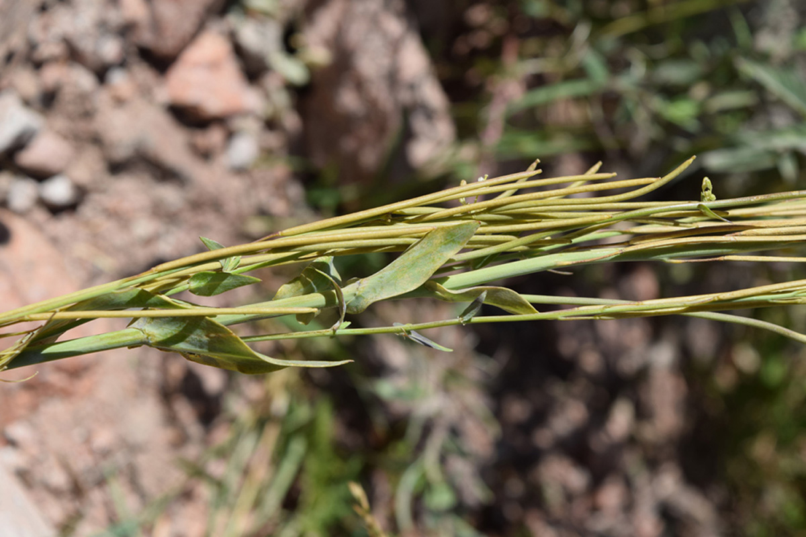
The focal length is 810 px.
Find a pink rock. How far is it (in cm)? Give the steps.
Pixel: (209, 80)
Edges: (181, 53), (242, 113)
Apparent size = √((242 - 181)² + (113 - 53)²) = 86 px
Physical size ≈ 2.9 cm
Depth = focal length · physical size / apparent size = 810 · 2.9 / 86 = 27.3 cm
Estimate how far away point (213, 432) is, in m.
0.299
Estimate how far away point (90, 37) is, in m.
0.243
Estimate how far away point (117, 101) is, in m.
0.255
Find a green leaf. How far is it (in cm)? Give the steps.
Pixel: (213, 344)
Edges: (132, 323), (351, 360)
Apparent size = √((351 - 132)² + (360 - 323)²) = 222 px
Physical size ≈ 4.0 cm
Depth = focal length · physical size / apparent size = 810 · 4.0 / 222 = 14.6 cm
